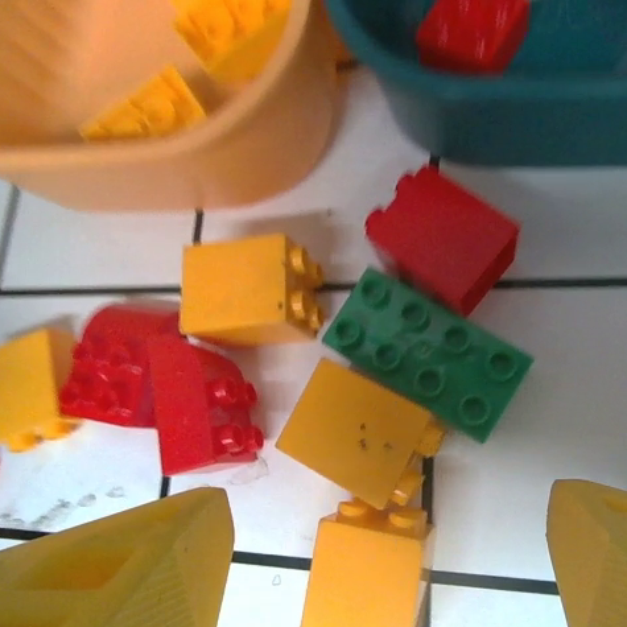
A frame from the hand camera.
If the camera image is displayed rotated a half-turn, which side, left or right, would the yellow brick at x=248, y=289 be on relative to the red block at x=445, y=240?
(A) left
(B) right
B
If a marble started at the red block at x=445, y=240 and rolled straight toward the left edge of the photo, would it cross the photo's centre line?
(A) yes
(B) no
A
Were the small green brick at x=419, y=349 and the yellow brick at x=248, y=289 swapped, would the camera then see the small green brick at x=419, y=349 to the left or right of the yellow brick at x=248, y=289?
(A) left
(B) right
A
